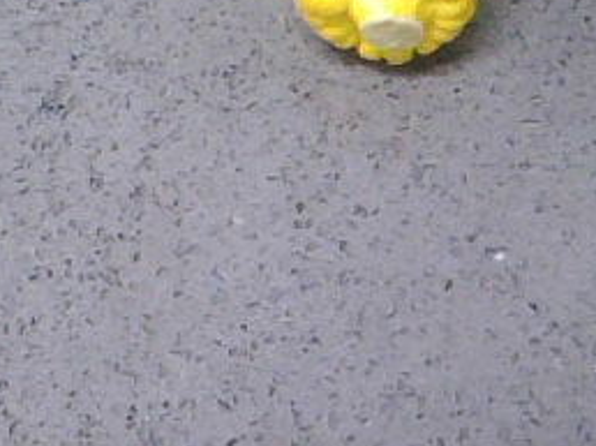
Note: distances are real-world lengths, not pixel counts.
the point at column 26, row 216 to the point at column 377, row 326 straight line	91 mm
depth of the point at column 137, row 236	282 mm
the point at column 578, row 49 depth estimate	312 mm
